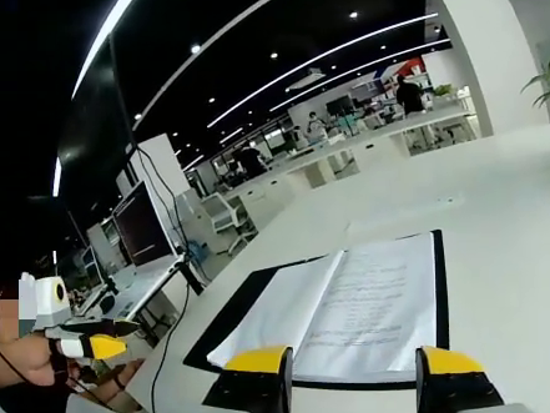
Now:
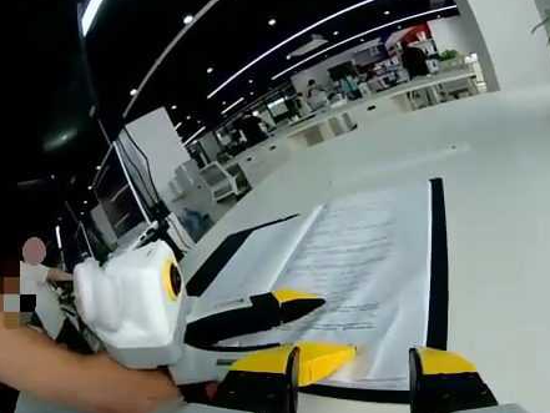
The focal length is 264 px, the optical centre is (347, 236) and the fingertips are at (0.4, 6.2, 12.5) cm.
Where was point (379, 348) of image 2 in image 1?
[404, 353]
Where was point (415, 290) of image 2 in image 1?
[427, 316]
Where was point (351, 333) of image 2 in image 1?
[382, 346]
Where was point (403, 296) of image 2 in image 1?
[418, 319]
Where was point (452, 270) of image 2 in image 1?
[450, 303]
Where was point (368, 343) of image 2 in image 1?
[396, 351]
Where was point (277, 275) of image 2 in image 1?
[315, 307]
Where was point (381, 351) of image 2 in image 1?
[405, 355]
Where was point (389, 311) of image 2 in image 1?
[409, 329]
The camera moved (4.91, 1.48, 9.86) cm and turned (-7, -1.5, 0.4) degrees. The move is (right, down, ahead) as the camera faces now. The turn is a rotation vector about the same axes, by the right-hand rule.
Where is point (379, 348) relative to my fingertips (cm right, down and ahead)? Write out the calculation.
In image 1: (404, 353)
Lens distortion: too large to triangulate
Depth by eye ≈ 17.5 cm
Right of the camera ≈ 2.3 cm
Down from the camera ≈ 8.0 cm
Offset = (right, down, depth) − fingertips = (2.3, 8.0, 17.5) − (0.4, 6.2, 12.5) = (1.9, 1.8, 5.0) cm
If I closed now, would that point be between the fingertips? no
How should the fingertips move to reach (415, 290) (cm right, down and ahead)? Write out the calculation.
In image 1: (427, 316)
Lens distortion: too large to triangulate
Depth by eye ≈ 21.1 cm
Right of the camera ≈ 5.7 cm
Down from the camera ≈ 4.4 cm
Offset = (right, down, depth) − fingertips = (5.7, 4.4, 21.1) − (0.4, 6.2, 12.5) = (5.3, -1.8, 8.6) cm
If I closed now, would that point be between the fingertips? no
